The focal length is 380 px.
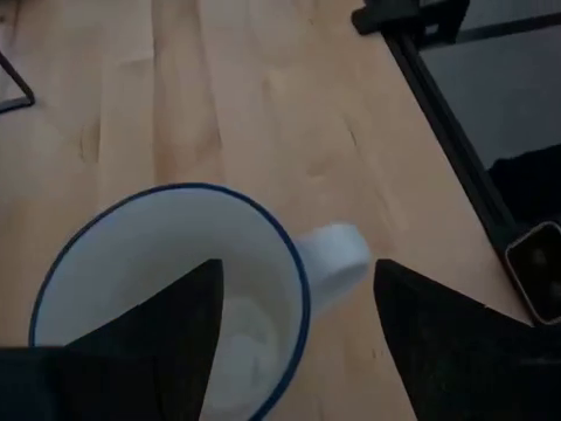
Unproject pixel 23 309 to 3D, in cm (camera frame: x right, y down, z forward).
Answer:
(-15.5, 6.0, 22.2)

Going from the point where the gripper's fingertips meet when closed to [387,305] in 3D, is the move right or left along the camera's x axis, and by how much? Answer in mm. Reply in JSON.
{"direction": "right", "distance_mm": 20}

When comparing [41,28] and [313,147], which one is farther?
[41,28]

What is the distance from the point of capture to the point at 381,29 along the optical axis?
0.33 meters

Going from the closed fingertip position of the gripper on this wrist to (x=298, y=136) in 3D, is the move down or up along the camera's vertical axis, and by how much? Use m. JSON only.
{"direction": "up", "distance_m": 0.074}

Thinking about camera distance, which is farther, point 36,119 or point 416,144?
point 36,119

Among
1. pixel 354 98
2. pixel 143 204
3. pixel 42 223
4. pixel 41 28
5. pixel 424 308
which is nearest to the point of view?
pixel 424 308

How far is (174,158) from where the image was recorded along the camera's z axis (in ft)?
0.90

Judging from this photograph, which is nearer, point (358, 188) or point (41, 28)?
point (358, 188)

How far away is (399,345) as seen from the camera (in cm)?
9.2

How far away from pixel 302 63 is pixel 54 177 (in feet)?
0.69

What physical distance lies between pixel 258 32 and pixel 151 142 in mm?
145

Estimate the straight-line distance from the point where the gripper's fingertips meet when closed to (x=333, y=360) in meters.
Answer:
0.11

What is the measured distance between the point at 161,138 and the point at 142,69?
0.08 m

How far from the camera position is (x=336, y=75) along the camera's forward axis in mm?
306

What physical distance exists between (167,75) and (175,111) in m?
0.04

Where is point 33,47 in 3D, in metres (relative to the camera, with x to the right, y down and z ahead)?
(-0.231, -0.152, 0.346)

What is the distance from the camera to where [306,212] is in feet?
0.81

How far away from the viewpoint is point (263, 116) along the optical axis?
0.946ft

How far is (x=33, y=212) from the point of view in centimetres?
25.6

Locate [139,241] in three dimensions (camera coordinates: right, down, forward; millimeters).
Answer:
(-55, 12, 145)

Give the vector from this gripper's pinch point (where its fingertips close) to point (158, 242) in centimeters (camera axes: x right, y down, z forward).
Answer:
(-5.6, -0.7, 4.0)

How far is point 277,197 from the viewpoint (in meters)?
0.25

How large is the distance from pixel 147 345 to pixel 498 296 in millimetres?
211

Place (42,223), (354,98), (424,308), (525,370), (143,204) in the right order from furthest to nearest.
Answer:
(354,98)
(42,223)
(143,204)
(424,308)
(525,370)

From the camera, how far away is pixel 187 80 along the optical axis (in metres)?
0.31

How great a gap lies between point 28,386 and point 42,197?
272 millimetres
